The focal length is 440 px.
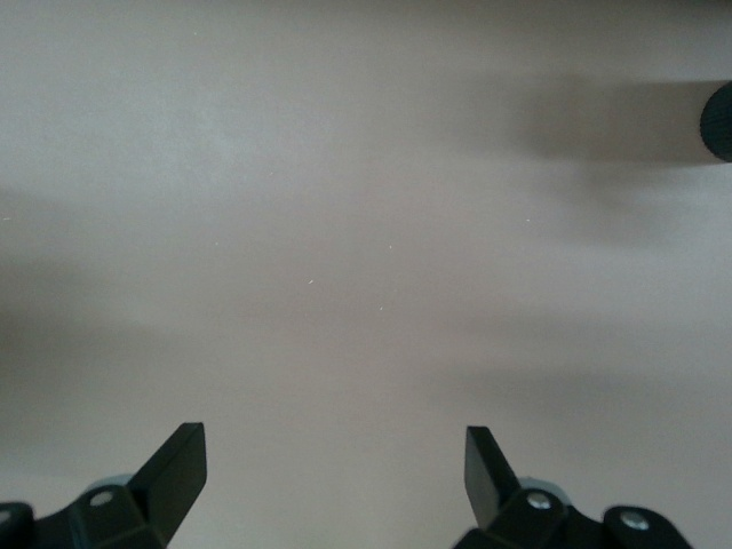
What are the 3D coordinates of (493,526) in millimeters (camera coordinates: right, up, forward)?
(28, -56, 98)

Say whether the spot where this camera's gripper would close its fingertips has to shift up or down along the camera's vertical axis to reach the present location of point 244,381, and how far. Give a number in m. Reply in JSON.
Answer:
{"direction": "down", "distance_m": 0.083}

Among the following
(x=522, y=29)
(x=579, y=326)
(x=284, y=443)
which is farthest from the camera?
(x=284, y=443)

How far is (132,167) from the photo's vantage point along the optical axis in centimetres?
56.0

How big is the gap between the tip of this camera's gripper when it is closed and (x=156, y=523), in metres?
0.065

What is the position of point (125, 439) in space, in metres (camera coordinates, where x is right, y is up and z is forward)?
(-0.343, -0.230, 0.617)

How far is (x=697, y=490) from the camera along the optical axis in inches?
23.56

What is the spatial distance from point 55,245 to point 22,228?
4.8cm

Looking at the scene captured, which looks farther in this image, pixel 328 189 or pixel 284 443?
pixel 284 443

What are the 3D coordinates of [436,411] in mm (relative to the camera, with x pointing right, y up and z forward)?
(91, -181, 594)

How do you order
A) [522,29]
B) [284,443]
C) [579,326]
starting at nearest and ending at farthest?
[522,29], [579,326], [284,443]

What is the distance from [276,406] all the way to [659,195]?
56.3 centimetres

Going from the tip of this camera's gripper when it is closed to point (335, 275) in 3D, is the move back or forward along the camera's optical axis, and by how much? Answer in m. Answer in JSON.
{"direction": "forward", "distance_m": 0.408}

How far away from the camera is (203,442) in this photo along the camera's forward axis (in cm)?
16.1

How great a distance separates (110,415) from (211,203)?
33.3 cm

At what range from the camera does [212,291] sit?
22.86 inches

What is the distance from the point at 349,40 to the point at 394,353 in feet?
1.292

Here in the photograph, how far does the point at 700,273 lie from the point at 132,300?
2.419 ft

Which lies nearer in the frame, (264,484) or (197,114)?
(197,114)

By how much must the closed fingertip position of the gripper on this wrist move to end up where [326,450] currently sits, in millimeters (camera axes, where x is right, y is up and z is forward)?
(-48, -180, 445)

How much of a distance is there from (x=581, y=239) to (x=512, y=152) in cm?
14.0

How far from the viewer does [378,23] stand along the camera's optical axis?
0.525m

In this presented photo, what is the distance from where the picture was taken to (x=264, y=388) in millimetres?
598

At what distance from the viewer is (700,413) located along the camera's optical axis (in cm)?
58.2

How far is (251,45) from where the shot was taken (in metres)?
0.533

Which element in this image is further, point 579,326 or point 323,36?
point 579,326

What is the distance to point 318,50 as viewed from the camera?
20.93 inches
